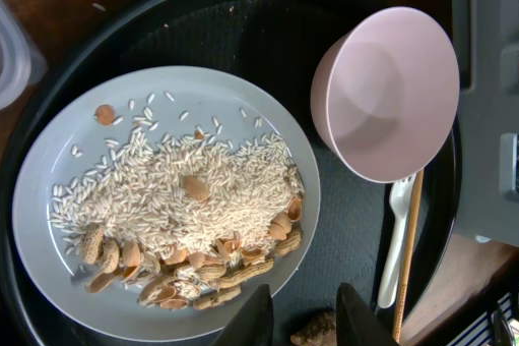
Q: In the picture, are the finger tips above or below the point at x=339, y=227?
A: below
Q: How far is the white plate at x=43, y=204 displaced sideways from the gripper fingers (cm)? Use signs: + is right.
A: -15.0
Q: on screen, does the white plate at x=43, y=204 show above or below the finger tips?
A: above
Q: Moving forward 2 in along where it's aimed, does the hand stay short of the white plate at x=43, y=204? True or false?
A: true
